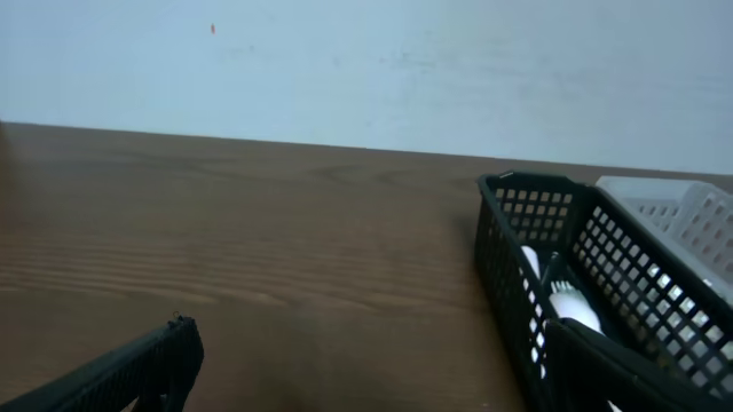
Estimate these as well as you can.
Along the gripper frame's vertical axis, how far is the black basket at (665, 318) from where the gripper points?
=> Down: 0.124 meters.
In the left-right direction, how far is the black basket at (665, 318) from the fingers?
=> Right: 0.221 meters.
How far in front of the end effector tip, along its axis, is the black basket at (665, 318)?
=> About 0.139 meters.
